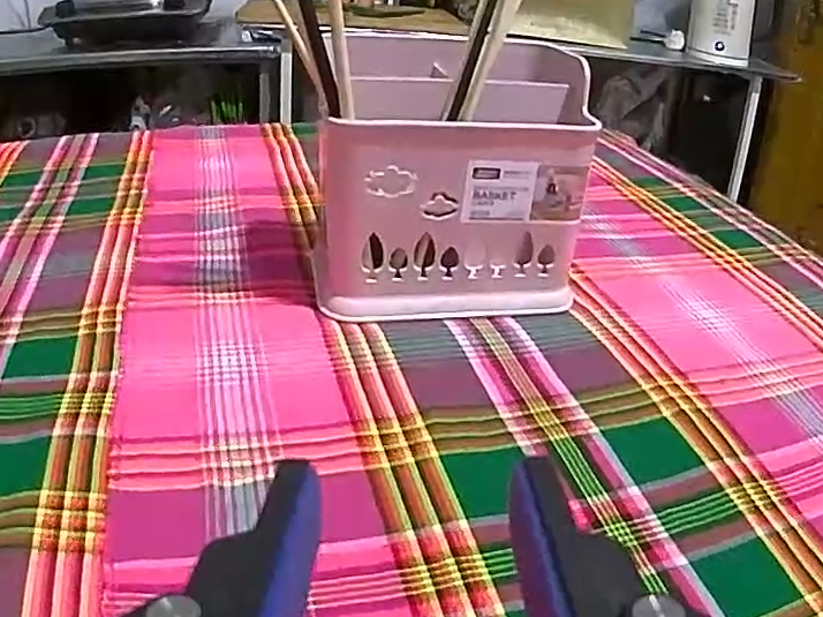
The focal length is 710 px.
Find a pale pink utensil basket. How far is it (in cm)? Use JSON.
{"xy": [443, 218], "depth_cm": 36.5}
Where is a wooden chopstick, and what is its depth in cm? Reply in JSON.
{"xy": [321, 62], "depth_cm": 32.1}
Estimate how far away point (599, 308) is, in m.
0.406
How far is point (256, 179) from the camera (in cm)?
56.0
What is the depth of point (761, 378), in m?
0.351
